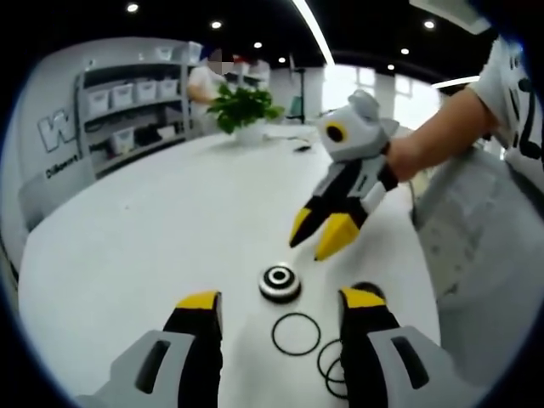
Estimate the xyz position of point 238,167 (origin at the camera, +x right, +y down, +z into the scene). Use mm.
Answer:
(-113, -122, 522)

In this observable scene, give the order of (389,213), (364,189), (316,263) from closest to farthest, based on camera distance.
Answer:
(364,189)
(316,263)
(389,213)

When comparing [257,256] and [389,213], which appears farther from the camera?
[389,213]

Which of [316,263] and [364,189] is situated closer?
[364,189]

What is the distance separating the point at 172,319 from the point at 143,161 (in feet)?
3.258

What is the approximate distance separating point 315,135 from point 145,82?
1997 millimetres

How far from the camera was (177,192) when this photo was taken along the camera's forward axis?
15.09 inches

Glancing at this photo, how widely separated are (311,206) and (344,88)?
16.154 ft

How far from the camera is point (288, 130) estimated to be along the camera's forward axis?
49.76 inches

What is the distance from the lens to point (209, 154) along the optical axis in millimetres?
700

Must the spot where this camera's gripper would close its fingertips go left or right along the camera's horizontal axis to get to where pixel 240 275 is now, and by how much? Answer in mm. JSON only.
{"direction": "left", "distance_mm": 43}

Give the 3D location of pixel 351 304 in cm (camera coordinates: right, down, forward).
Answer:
(4.1, 5.2, 8.1)

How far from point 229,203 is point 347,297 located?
0.924 ft

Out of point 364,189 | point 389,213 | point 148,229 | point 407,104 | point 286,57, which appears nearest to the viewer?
point 364,189

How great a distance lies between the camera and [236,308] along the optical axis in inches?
6.06

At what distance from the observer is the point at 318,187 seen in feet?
0.757

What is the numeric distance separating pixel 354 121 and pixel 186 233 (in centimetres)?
27.5

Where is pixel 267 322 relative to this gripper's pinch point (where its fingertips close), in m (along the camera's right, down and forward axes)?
(-0.012, 0.047, 0.026)

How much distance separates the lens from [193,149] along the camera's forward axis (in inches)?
32.91

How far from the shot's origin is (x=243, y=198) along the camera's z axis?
0.349 m

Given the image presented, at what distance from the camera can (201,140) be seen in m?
1.097

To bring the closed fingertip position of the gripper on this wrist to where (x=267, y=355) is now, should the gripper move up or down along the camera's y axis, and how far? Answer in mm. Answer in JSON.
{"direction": "down", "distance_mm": 65}

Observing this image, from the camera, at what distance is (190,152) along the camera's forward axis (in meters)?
0.778

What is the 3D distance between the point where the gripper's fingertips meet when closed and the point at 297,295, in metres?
0.064

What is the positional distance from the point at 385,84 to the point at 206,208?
5124 mm

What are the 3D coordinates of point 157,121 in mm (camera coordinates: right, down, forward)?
(-1740, -1263, 2012)

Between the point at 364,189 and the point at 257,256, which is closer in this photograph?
the point at 364,189
